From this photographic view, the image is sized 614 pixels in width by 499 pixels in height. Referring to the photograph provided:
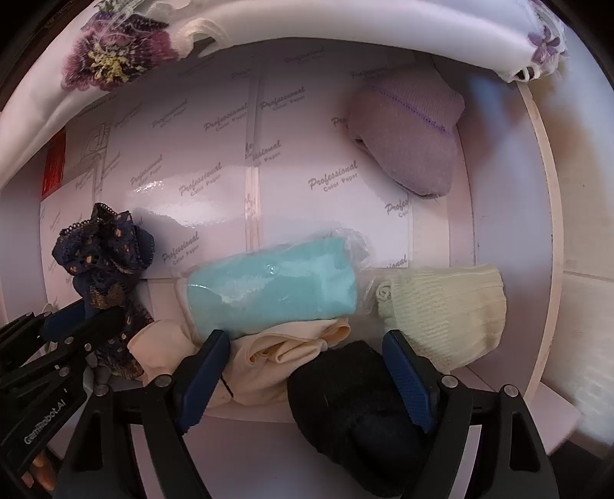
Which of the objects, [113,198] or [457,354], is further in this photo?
[113,198]

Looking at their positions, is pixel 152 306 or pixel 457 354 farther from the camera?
pixel 152 306

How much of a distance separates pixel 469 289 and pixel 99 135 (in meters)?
0.63

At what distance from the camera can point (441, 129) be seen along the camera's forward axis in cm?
28.0

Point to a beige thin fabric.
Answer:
[292, 346]

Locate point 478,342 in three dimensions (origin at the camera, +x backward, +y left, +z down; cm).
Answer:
(-26.2, -18.5, 8.8)

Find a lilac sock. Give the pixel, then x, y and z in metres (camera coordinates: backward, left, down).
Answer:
[407, 134], at (-0.282, -0.108, -0.148)

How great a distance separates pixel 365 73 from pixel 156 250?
0.41 meters

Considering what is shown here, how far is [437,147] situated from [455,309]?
0.19 meters

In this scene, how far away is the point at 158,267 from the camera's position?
14.04 inches

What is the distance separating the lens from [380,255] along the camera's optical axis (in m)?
0.35

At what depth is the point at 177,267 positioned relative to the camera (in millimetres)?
356

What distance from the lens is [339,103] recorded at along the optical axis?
0.35 metres

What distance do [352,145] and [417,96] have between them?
11.3cm

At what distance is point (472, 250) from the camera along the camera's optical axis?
34.7 centimetres

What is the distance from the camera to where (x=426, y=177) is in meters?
0.30

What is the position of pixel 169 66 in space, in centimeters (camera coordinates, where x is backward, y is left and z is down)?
(-35.0, 25.6, -35.1)

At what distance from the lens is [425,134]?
0.28 meters
